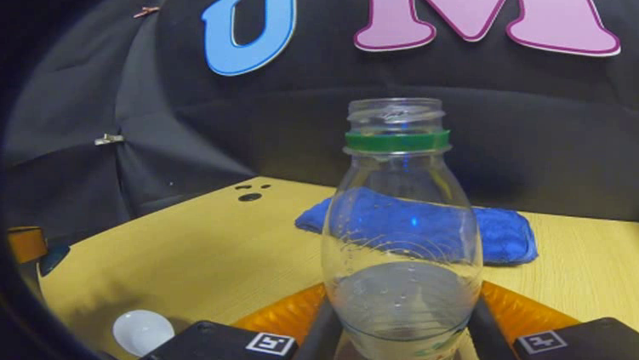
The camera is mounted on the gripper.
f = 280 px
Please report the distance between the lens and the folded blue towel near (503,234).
24.3 cm.
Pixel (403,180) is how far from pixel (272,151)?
53.3 cm.
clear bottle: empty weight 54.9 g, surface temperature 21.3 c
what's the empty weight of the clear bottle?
54.9 g
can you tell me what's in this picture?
a clear plastic bottle with a green ring on its neck is at the gripper, with a blue cloth and a small white dish on a light wooden table and a dark backdrop with big letters behind.
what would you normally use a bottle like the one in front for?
holding drinks or other liquids
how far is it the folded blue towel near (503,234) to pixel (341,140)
32.2 cm.
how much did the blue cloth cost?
can't tell from the photo
